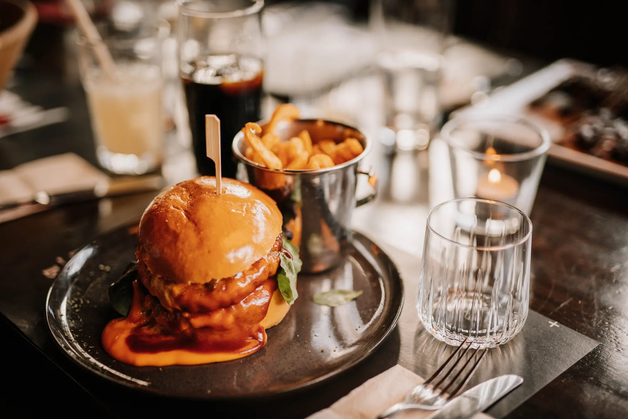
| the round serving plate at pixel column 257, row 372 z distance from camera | 583 mm |
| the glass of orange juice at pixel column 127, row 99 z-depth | 879 mm |
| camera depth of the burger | 581 mm |
